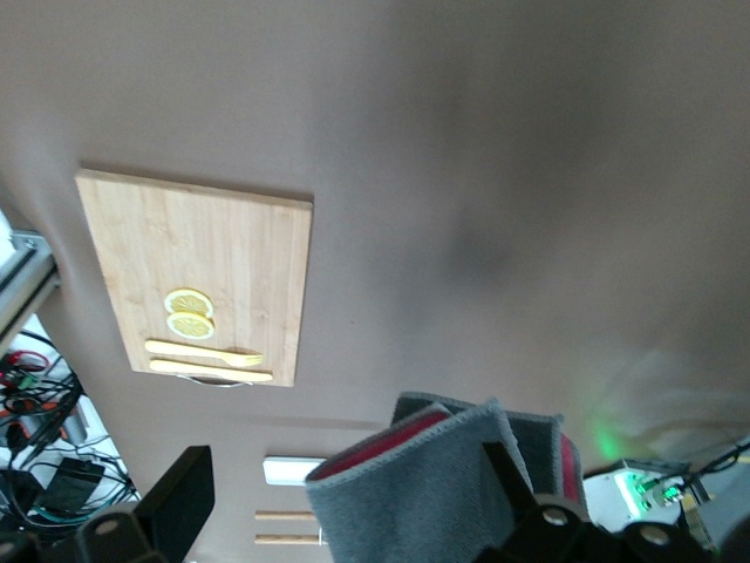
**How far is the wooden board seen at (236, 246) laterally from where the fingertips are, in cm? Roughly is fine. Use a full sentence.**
Compared with the fingertips, the wooden board seen at (236, 246) sits off to the side by 15 cm to the left.

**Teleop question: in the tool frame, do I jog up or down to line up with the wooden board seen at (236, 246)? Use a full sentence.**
To aim directly at the wooden board seen at (236, 246), the end effector must shift, in its own frame, up.

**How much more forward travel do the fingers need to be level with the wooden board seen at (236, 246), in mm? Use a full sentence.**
Along where the gripper points, the separation between its tips and the wooden board seen at (236, 246) is 358 mm.

